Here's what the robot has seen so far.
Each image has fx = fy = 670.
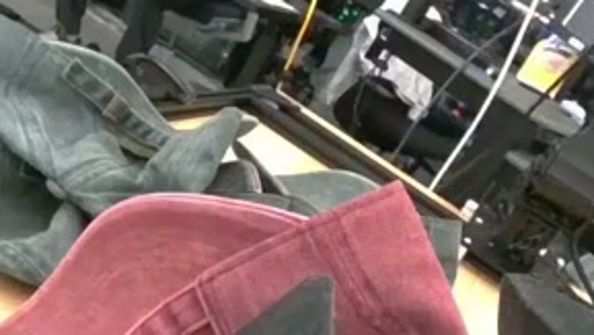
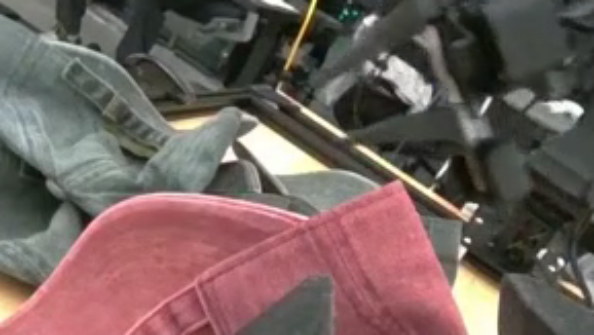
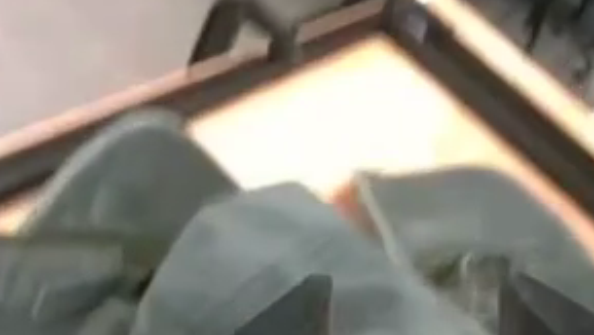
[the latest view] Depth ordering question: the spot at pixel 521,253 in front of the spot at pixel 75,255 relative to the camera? no
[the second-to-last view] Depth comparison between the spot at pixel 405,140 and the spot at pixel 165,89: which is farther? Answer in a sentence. The more distant is the spot at pixel 165,89.
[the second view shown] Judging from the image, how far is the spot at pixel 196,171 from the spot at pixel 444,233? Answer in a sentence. It's about 0.298 m.
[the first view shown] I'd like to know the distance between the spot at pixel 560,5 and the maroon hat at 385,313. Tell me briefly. Just about 1.121 m.
